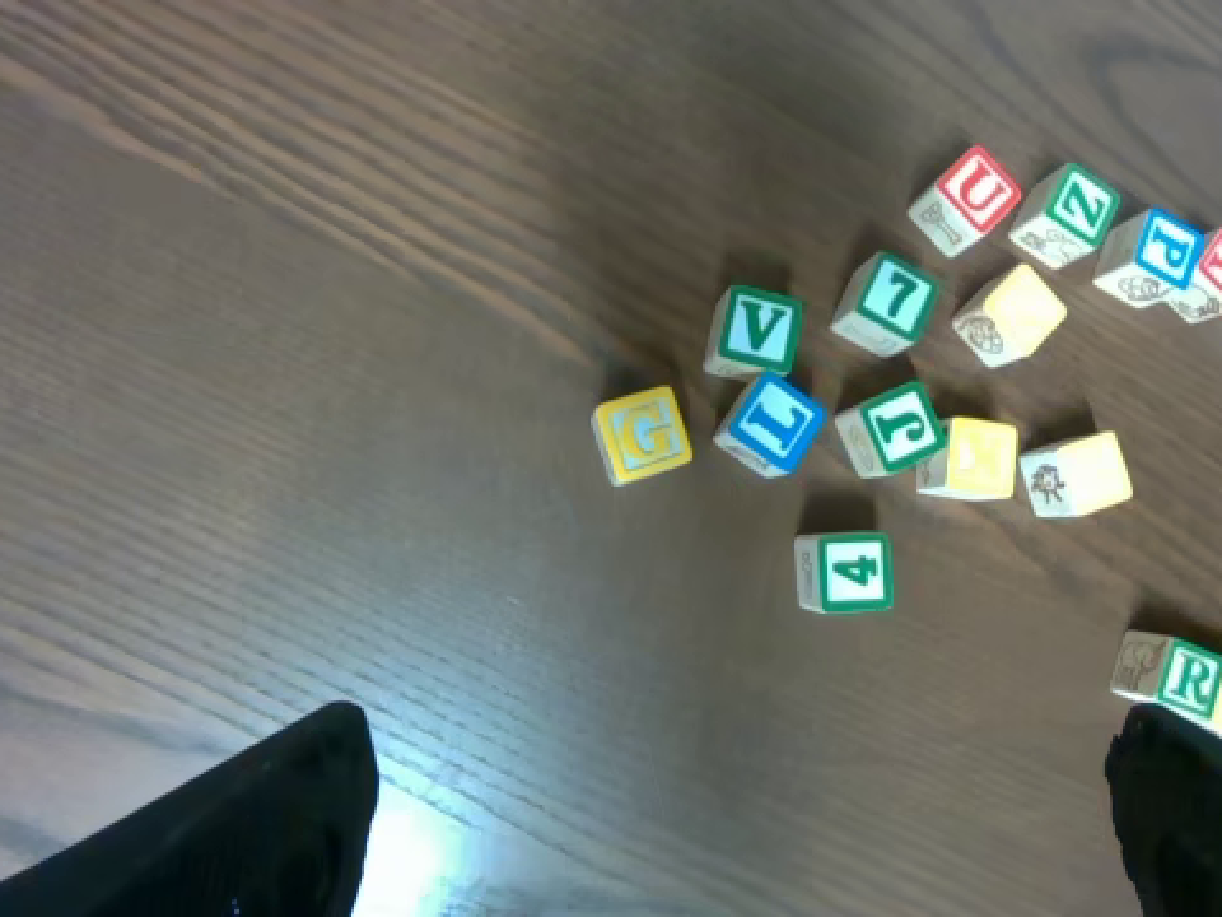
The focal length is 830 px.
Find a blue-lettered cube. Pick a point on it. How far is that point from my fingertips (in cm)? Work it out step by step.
Where the fingertips would meet: at (728, 752), depth ≈ 9.5 cm
Blue-lettered cube: at (767, 434), depth ≈ 32.0 cm
Forward = object depth - fingertip depth = 32.0 - 9.5 = 22.5 cm
Right of the fingertips ≈ 1.3 cm
Down from the fingertips ≈ -4.3 cm
Straight-line distance = sqrt(forward^2 + right^2 + down^2) = sqrt(22.5^2 + 1.3^2 + (-4.3)^2) = 22.9 cm
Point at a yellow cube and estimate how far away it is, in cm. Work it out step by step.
Position in the image: (966, 472)
Edges: (934, 454), (1015, 464)
Span in pixels = sqrt((1015 - 934)^2 + (464 - 454)^2) = 82 px
True span ≈ 3.5 cm
Depth = focal length * true span / span in pixels = 830 * 3.5 / 82 = 35.4 cm
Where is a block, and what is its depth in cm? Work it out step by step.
Position in the image: (1011, 317)
Edges: (974, 349), (1047, 286)
Span in pixels = sqrt((1047 - 974)^2 + (349 - 286)^2) = 96 px
True span ≈ 4.0 cm
Depth = focal length * true span / span in pixels = 830 * 4.0 / 96 = 34.6 cm
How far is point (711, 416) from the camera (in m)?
0.348
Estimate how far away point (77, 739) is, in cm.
28.7
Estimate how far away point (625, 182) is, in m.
0.348
